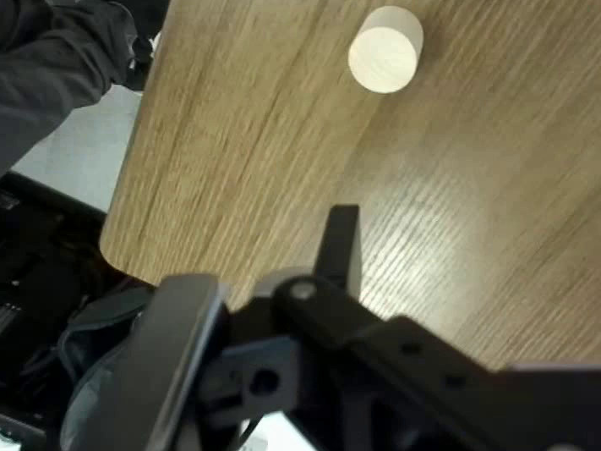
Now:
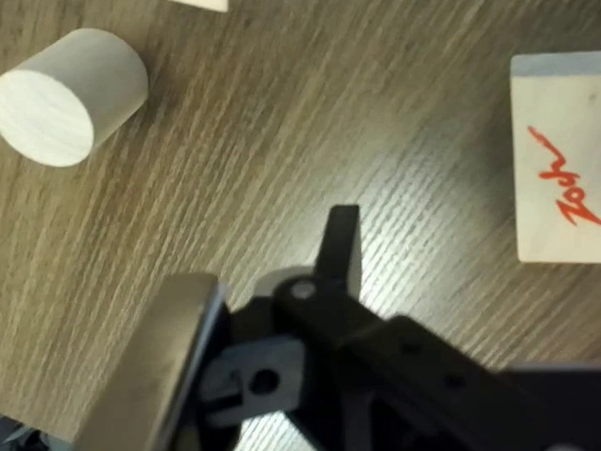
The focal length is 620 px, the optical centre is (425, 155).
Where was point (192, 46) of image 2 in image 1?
[458, 15]
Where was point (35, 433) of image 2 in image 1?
hidden
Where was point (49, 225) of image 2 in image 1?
[321, 155]
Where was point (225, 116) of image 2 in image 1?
[472, 63]
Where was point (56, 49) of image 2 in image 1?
[383, 17]
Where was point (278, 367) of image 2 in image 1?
on the gripper
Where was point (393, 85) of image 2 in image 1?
[593, 35]
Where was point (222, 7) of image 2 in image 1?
out of view
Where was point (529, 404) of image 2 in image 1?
on the gripper
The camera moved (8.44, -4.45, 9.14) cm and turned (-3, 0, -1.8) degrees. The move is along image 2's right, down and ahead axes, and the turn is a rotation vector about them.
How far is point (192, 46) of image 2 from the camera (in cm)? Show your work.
Match in image 1: (458, 15)
Lens distortion: small
With the camera's turn undone = (458, 15) rotated by (3, 0, 1.8) degrees = (463, -18)
Shift in x = 463 - 192 = 271 px
Pixels from centre = 463 - 425 = 38 px
Depth = (focal length × move right - pixels from centre × move ahead) / shift = (620 × 8.44 - 38 × 9.14) / 271 = (5232.8 - 347.32) / 271 = 4885.48 / 271 = 18.0 cm
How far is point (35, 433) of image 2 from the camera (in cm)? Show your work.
Match in image 1: hidden, so can't triangulate
Depth by eye ≈ 88.4 cm
